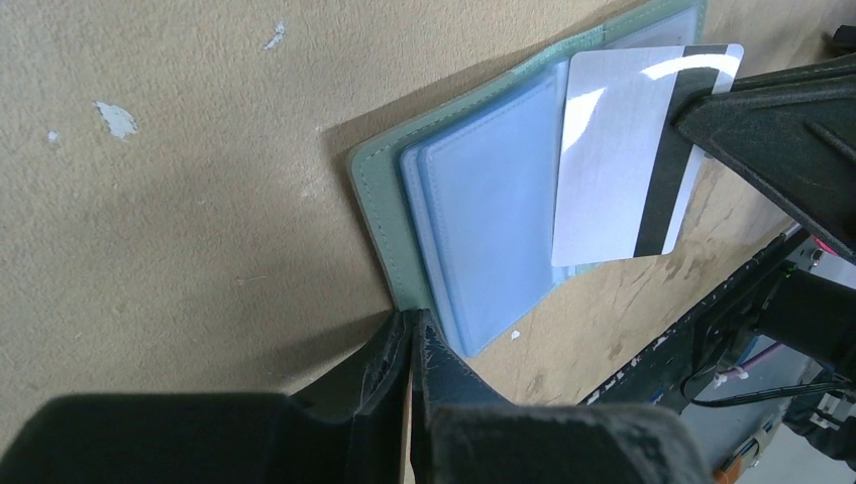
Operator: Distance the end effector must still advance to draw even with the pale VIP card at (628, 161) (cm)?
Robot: 4.8 cm.
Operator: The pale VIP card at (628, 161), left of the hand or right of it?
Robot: Right.
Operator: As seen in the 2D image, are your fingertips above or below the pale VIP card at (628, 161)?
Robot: Below.
